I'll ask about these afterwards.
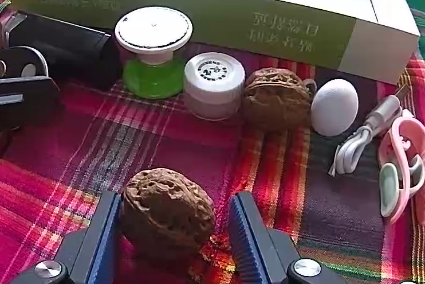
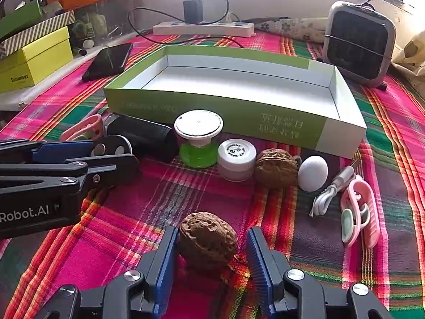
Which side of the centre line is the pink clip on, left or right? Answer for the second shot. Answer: right
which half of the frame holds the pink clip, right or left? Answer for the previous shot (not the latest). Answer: right
